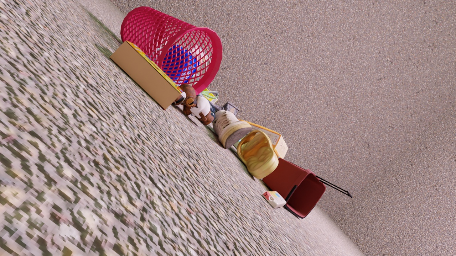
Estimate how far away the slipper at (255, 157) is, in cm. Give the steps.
Edge pixels: (246, 135), (271, 173)
Real size across the line of sight ≈ 12.5 cm
Size in pixels = sqrt((271 - 246)^2 + (173 - 135)^2) = 45 px
Focal length ≈ 330 px
Depth = focal length * real size / size in pixels = 330 * 12.5 / 45 = 91.7 cm
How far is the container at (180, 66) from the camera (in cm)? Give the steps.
Edge pixels: (166, 53), (193, 76)
Real size across the line of sight ≈ 10.3 cm
Size in pixels = sqrt((193 - 166)^2 + (76 - 53)^2) = 35 px
Depth = focal length * real size / size in pixels = 330 * 10.3 / 35 = 97.1 cm
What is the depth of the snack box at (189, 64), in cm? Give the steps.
Edge pixels: (193, 46), (193, 85)
Real size across the line of sight ≈ 12.6 cm
Size in pixels = 85 - 46 = 39 px
Depth = focal length * real size / size in pixels = 330 * 12.6 / 39 = 106.6 cm
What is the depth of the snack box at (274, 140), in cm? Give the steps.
Edge pixels: (248, 121), (283, 158)
Real size across the line of sight ≈ 19.4 cm
Size in pixels = sqrt((283 - 248)^2 + (158 - 121)^2) = 51 px
Depth = focal length * real size / size in pixels = 330 * 19.4 / 51 = 125.5 cm
